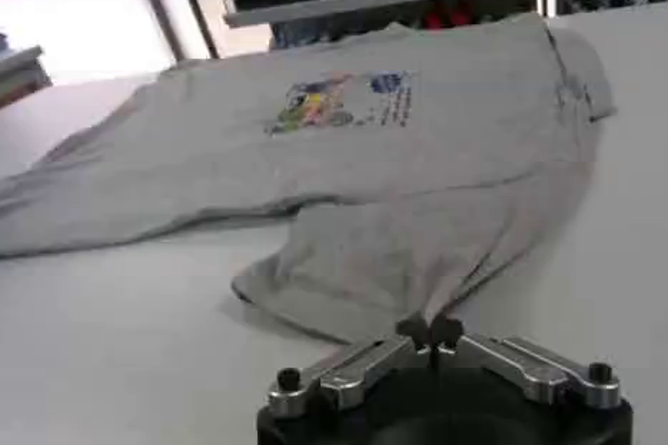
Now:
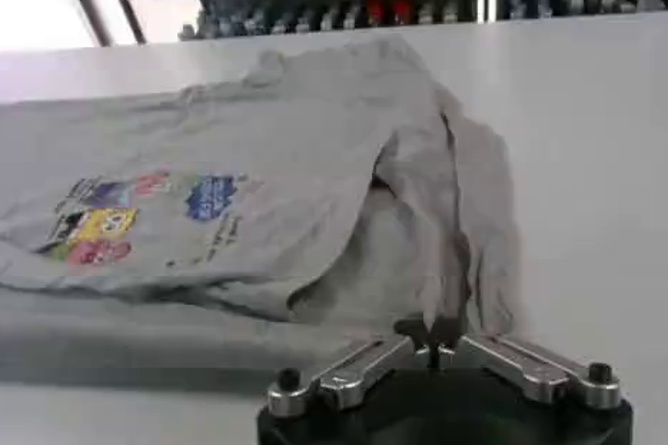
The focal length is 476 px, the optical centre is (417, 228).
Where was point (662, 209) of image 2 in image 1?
out of view
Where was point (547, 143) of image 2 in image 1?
[614, 121]
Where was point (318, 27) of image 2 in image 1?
hidden
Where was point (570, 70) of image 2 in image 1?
[636, 54]
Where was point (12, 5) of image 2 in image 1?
[113, 47]
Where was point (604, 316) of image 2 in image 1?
out of view
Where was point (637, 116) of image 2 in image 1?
out of view
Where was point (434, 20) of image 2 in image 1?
hidden
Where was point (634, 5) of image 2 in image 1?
out of view
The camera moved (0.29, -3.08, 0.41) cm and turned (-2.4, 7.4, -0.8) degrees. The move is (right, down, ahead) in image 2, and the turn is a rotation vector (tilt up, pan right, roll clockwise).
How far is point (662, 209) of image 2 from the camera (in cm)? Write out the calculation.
Same point in image 1: out of view, so can't triangulate
Depth by eye ≈ 31.0 cm
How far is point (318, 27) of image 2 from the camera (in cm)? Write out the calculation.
Same point in image 1: hidden, so can't triangulate
Depth by eye ≈ 138.0 cm
